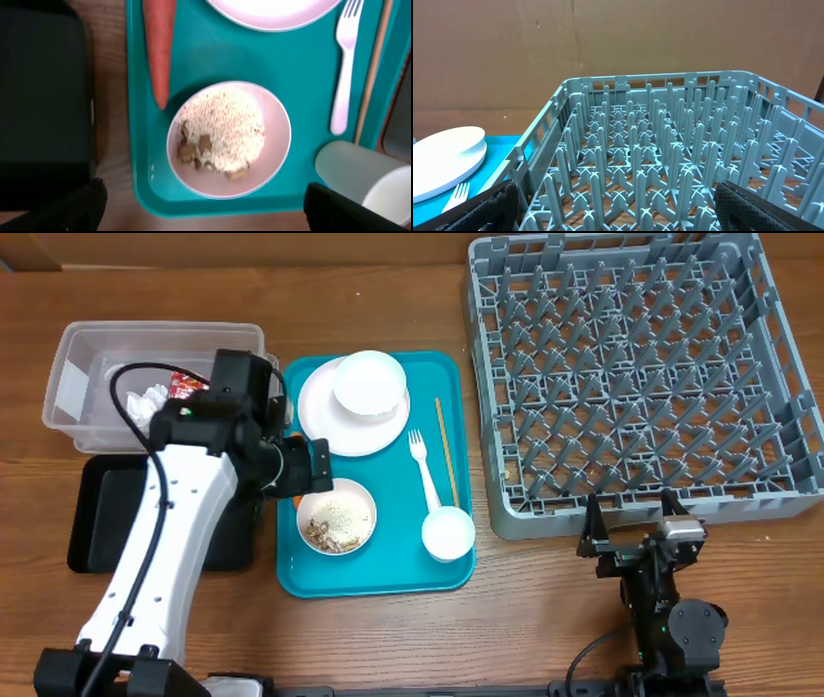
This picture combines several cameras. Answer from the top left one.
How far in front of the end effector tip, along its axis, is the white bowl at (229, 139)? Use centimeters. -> 12 cm
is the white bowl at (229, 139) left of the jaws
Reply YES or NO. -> NO
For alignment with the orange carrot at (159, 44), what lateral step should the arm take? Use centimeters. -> 4 cm left
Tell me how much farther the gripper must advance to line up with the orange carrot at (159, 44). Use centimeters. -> 12 cm
